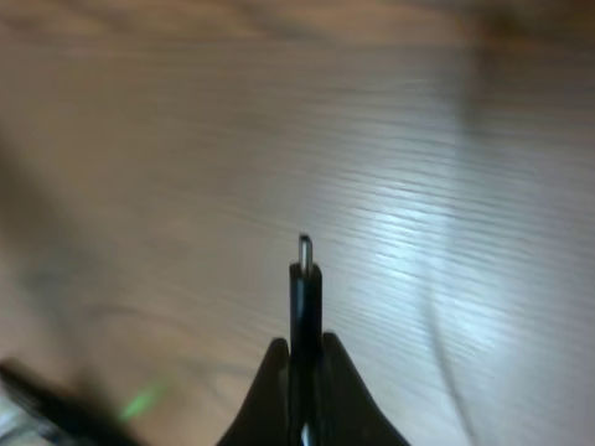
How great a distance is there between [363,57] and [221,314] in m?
0.165

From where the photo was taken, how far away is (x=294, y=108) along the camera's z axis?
0.161 m

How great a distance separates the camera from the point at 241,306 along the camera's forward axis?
8.99 inches

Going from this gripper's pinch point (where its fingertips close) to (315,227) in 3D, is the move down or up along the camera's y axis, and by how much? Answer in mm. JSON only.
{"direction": "up", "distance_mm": 32}

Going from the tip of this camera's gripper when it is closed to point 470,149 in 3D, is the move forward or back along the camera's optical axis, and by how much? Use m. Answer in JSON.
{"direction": "forward", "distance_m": 0.041}

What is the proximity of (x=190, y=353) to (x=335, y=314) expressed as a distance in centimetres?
13.0

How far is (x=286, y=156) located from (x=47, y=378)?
434mm

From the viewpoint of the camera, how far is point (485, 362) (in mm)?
168

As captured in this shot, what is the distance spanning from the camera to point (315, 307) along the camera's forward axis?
85mm

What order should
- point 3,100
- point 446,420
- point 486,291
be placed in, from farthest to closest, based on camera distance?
point 3,100
point 446,420
point 486,291

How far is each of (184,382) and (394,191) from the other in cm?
22.7

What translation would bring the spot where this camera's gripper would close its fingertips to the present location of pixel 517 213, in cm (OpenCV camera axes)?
(7.6, -3.8, 4.3)

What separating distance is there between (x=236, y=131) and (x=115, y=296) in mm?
181

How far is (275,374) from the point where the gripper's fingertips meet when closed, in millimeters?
22

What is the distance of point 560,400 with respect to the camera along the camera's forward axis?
0.159 metres

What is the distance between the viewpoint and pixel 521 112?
125 millimetres

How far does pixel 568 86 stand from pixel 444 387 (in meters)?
0.134

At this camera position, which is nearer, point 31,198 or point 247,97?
point 247,97

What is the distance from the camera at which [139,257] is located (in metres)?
0.257

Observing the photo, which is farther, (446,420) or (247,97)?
(446,420)

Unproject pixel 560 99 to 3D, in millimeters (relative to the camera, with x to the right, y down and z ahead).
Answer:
(78, -36, 118)

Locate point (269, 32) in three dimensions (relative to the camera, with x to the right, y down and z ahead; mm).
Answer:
(-11, -72, 152)

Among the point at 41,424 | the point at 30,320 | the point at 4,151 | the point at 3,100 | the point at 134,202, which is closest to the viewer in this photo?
the point at 134,202

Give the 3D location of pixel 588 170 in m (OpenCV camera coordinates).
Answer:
(0.089, -0.016, 0.123)

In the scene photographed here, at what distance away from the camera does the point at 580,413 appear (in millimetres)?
158

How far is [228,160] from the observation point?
7.42 inches

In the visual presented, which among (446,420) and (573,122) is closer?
(573,122)
